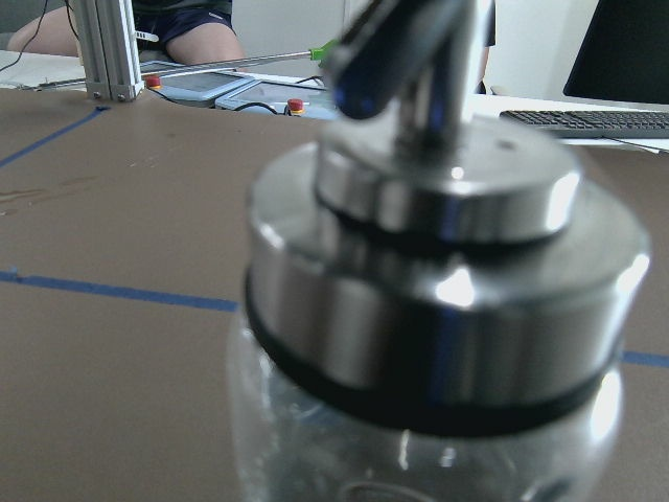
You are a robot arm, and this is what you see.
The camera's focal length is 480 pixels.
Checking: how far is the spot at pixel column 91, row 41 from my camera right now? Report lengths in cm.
roughly 59.4cm
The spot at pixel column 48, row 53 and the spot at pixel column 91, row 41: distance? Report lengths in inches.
roughly 38.8in
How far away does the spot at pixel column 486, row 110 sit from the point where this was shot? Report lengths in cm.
roughly 110.5cm
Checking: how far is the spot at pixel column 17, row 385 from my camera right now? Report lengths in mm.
roughly 238mm
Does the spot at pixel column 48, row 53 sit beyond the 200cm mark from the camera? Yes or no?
no
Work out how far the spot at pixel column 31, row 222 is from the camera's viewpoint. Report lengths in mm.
roughly 371mm
